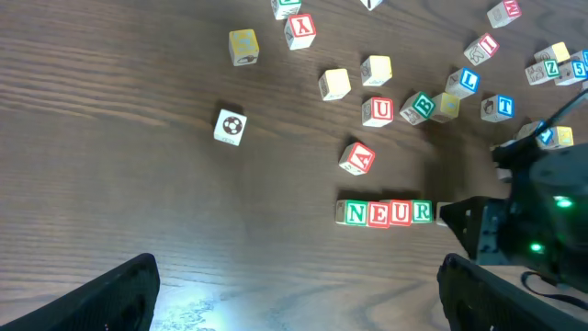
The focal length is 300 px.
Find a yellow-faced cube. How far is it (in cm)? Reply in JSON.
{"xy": [333, 82], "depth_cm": 37.5}
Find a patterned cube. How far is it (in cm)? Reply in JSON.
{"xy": [378, 106], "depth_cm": 38.8}
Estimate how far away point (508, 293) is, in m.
0.067
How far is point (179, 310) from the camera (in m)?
0.324
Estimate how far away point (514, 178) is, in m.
0.302
